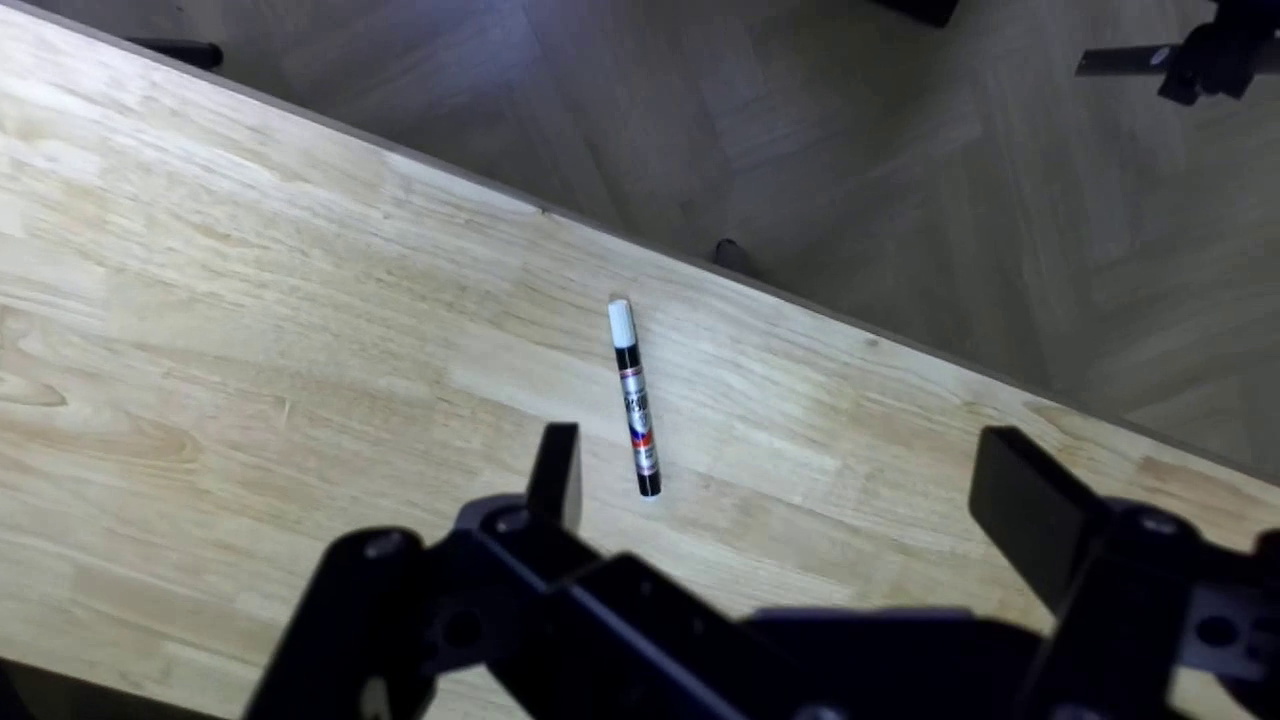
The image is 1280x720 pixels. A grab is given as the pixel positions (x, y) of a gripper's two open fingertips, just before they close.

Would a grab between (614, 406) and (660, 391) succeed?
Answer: Yes

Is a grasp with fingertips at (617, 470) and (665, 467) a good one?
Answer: No

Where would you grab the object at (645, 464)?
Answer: [[610, 401], [664, 394]]

